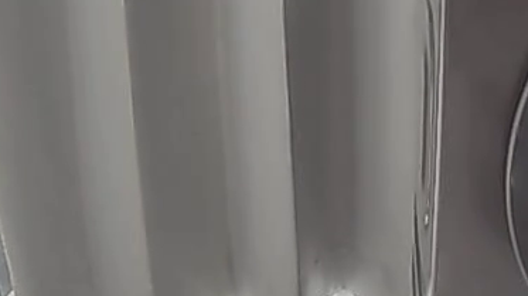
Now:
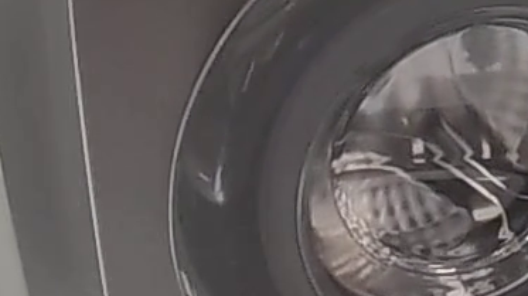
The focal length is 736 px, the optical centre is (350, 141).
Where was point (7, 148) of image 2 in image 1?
[295, 103]
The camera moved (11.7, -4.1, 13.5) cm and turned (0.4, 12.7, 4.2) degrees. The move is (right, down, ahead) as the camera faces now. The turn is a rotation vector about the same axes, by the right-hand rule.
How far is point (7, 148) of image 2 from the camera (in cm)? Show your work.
Match in image 1: (295, 103)
Lens distortion: too large to triangulate
Depth ≈ 87.3 cm
